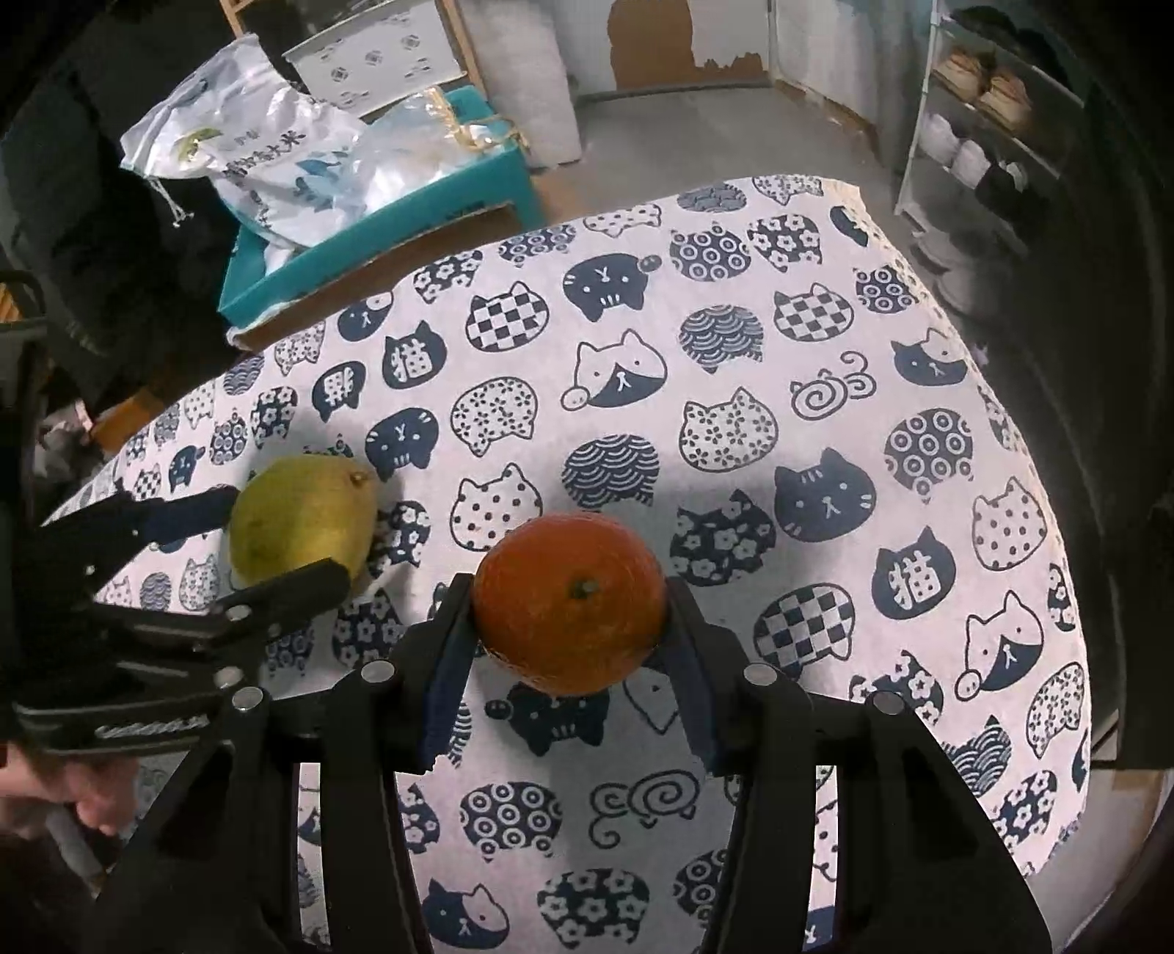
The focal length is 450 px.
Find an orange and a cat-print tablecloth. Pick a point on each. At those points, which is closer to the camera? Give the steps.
Orange: at (569, 602), depth ≈ 9.0 cm
Cat-print tablecloth: at (734, 368), depth ≈ 18.8 cm
Compare the depths: 9.0 < 18.8
Answer: orange
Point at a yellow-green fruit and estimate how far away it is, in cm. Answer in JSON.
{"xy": [301, 518], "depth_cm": 15.6}
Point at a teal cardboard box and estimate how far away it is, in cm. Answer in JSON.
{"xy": [367, 228], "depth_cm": 34.4}
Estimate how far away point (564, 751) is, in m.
0.14
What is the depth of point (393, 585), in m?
0.19
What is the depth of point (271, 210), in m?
0.36
